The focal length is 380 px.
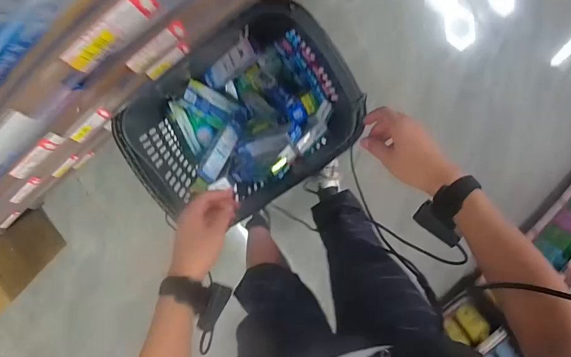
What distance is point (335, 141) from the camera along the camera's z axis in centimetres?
92.1

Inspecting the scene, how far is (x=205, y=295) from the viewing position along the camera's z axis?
475mm

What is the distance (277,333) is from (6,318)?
153.5 cm

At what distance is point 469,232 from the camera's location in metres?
0.410

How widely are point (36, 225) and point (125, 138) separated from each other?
61.6 cm

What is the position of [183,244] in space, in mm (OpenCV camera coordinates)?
(-131, 88, 483)

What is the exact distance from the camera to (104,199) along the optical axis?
1.281 metres

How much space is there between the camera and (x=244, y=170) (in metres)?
1.016

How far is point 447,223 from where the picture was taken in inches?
18.05

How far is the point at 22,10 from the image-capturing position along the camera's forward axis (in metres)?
0.202

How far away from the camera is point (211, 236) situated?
487 mm

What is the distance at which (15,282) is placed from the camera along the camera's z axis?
3.031 feet

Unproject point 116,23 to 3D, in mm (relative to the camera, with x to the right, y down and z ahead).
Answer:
(-138, -131, 280)

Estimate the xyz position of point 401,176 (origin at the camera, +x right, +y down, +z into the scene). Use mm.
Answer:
(150, -1, 480)
